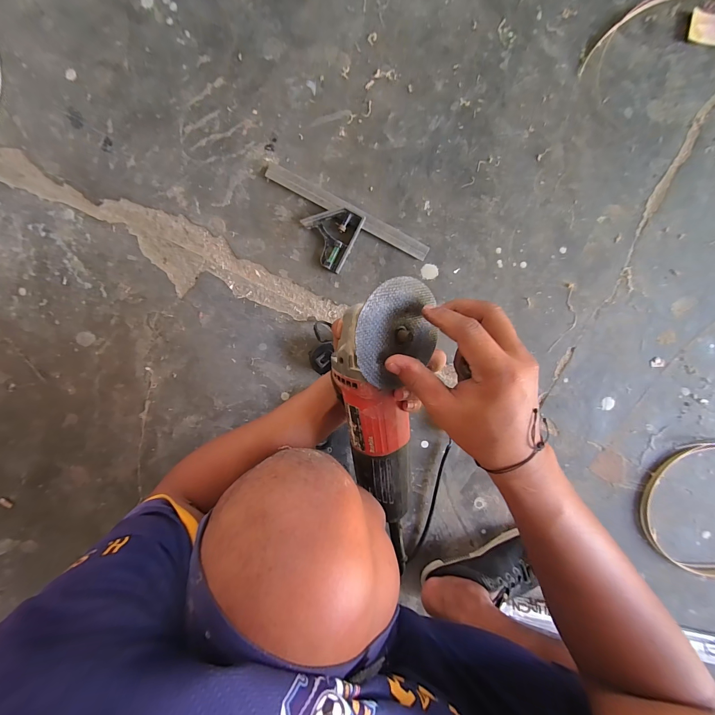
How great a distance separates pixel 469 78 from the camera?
524 millimetres

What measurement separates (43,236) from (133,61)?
34.5 cm

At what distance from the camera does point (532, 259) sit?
1.792ft

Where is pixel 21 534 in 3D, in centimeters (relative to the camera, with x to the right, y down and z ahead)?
(-67.8, 35.7, 63.3)

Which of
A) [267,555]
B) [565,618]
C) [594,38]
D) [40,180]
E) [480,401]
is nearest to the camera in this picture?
[267,555]

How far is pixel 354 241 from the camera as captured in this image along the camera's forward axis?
0.548 meters

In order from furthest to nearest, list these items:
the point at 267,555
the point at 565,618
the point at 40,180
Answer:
the point at 40,180
the point at 565,618
the point at 267,555

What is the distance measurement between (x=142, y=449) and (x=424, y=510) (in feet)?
1.814

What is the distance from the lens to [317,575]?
0.547 feet

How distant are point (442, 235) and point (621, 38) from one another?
16.47 inches

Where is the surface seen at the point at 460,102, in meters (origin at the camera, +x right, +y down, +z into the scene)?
(0.172, -0.428, 0.526)

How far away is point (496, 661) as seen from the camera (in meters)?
0.352

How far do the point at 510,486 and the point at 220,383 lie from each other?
20.13 inches

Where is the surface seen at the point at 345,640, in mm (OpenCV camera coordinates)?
(-7, 156, 172)

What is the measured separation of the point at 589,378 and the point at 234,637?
2.124 feet

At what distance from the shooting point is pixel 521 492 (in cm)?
23.1

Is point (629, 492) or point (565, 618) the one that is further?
point (629, 492)

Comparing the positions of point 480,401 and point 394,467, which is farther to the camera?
point 394,467

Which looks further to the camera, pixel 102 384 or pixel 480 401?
pixel 102 384

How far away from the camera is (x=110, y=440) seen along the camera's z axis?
0.604 m

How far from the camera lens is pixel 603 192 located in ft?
1.763

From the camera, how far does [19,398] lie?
0.606m

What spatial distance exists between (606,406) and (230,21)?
93.8 centimetres
